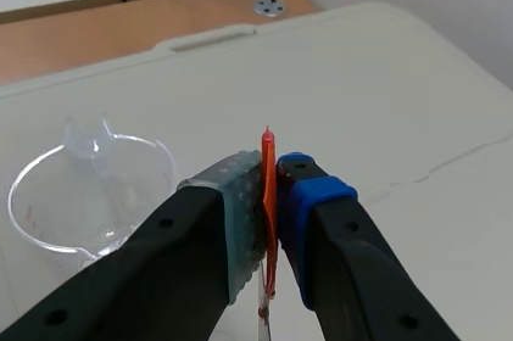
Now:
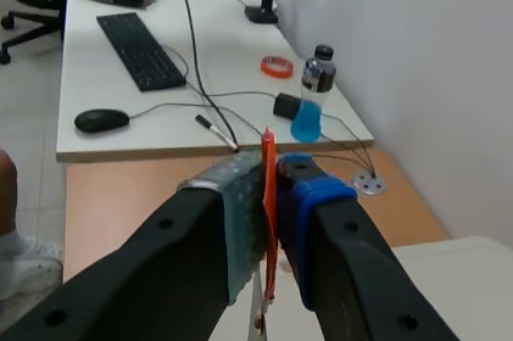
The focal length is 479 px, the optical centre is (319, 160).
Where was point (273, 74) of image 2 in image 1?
out of view
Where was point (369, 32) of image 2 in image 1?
out of view
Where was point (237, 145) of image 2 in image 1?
out of view
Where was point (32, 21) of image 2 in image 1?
out of view
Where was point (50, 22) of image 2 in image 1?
out of view
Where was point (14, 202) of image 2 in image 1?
out of view
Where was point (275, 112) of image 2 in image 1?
out of view
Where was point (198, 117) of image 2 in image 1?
out of view
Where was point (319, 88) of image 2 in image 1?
out of view
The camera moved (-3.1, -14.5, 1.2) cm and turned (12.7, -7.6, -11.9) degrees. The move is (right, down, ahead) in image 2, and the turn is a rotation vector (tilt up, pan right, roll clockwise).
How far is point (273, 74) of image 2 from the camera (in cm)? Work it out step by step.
In image 1: out of view, so can't triangulate
Depth by eye: about 128.9 cm
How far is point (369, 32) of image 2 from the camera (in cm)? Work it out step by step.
In image 1: out of view, so can't triangulate
Depth by eye: about 116.1 cm
